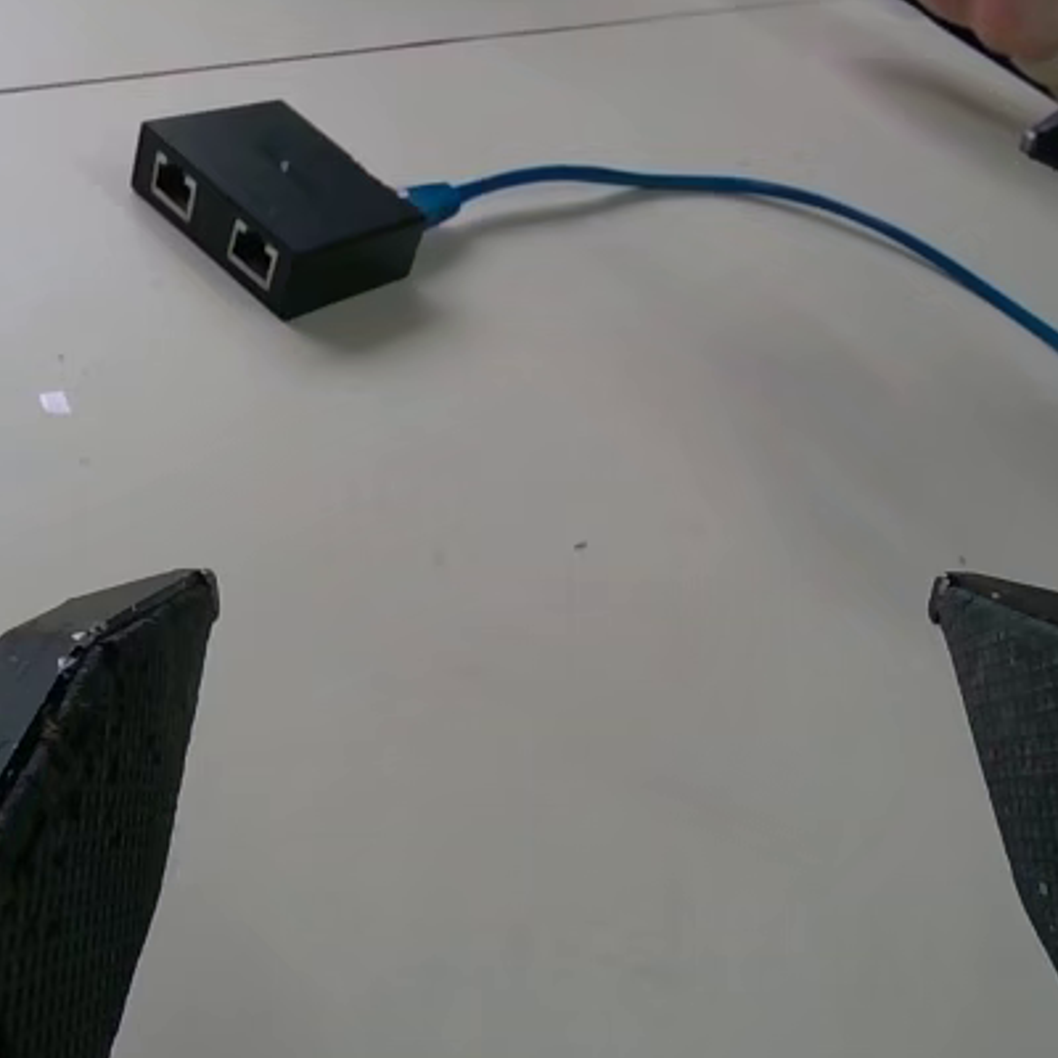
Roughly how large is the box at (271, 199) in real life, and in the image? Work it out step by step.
Actual span ≈ 6.3 cm
Opposite edges: (172, 117), (375, 286)
Span in pixels = √((375 - 172)² + (286 - 117)²) = 264 px
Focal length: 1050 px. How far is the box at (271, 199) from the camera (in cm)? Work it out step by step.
Depth = focal length · actual span / span in pixels = 1050 · 6.3 / 264 = 25.1 cm
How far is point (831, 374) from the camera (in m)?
0.318
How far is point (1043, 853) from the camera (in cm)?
8.3
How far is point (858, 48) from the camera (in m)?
0.561
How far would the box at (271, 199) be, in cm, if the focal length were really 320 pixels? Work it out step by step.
Depth = focal length · actual span / span in pixels = 320 · 6.3 / 264 = 7.6 cm
